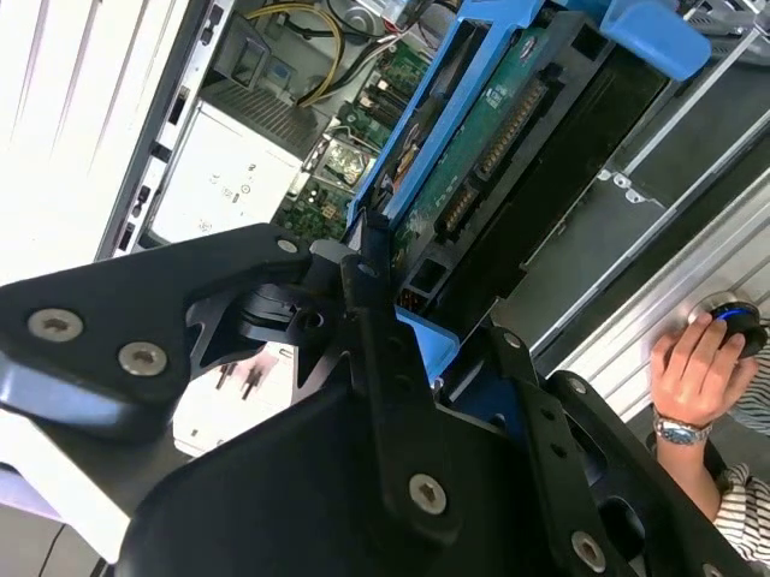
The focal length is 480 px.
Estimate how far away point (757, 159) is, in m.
0.306
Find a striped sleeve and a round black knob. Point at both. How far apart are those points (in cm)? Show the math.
Striped sleeve: pixel (741, 522), depth ≈ 70.2 cm
Round black knob: pixel (741, 317), depth ≈ 52.5 cm
Difference across the image ≈ 34.4 cm
Depth difference = 70.2 − 52.5 = 17.7 cm
Straight-line distance = √(difference across the image² + depth difference²) = √(34.4² + 17.7²) = 38.7 cm
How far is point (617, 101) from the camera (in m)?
0.103
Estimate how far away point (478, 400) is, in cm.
11.7
